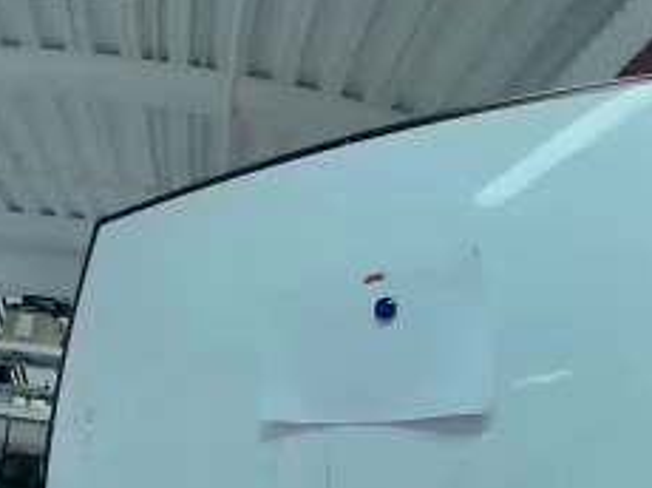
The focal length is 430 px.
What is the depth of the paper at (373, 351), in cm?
55.1
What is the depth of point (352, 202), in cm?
60.2
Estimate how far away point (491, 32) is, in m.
1.61
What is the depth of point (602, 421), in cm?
40.6
